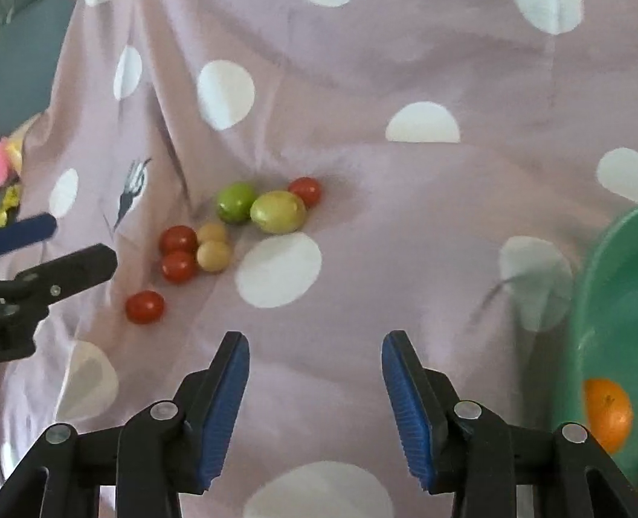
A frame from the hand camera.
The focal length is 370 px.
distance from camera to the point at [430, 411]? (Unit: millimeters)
approximately 77mm
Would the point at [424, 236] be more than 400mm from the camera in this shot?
nope
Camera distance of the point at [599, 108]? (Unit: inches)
approximately 9.9in
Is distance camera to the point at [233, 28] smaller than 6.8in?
nope
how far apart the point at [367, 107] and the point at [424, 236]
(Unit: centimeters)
approximately 15.2cm
